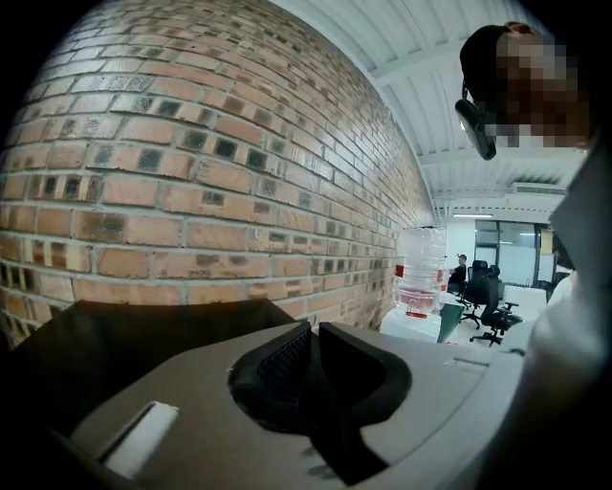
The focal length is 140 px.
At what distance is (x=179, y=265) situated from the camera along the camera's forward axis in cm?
20.8

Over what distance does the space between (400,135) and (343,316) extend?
5.337ft

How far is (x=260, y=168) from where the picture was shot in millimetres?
297

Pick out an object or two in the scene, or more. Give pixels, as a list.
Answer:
- fridge (115, 335)

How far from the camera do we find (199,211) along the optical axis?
22.7cm

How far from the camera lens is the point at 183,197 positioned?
204 millimetres

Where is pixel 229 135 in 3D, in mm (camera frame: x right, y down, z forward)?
(-174, -238, 240)

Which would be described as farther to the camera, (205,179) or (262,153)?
(262,153)

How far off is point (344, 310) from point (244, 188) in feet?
1.806

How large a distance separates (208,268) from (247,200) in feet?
0.524

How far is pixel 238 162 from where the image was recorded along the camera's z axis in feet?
0.864

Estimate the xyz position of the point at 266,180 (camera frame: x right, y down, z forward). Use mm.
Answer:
(-102, -152, 309)

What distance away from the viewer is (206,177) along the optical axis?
0.226 metres

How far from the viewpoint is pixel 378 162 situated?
0.686 metres

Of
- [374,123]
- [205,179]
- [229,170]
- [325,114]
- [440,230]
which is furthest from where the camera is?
[374,123]

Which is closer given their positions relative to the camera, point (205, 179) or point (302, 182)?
point (205, 179)

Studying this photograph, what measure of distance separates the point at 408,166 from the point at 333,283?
151.3 cm

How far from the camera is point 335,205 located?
46.8 cm
